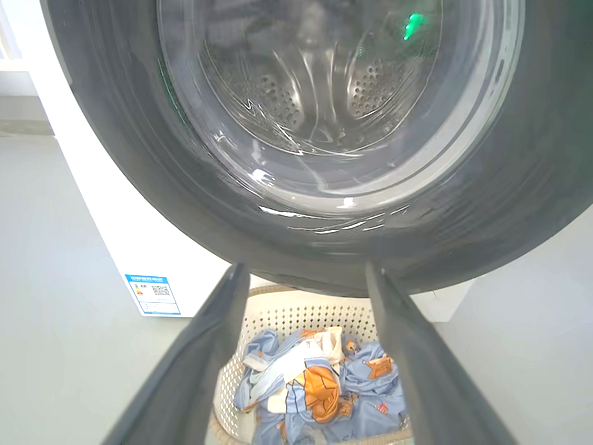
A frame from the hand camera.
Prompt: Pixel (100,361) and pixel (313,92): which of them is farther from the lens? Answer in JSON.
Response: {"value": "pixel (100,361)"}

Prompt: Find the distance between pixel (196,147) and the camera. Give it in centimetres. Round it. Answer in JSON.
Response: {"value_cm": 33}

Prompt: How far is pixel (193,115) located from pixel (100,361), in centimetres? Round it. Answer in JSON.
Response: {"value_cm": 42}

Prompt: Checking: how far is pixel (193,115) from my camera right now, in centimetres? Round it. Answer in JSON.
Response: {"value_cm": 32}

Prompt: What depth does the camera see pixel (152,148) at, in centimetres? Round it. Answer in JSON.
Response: {"value_cm": 31}

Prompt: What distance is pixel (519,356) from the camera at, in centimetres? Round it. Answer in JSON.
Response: {"value_cm": 51}

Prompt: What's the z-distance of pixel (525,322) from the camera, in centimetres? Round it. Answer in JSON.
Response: {"value_cm": 56}

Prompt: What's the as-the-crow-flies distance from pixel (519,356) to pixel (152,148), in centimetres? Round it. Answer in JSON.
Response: {"value_cm": 65}

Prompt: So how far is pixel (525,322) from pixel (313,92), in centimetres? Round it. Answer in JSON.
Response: {"value_cm": 59}

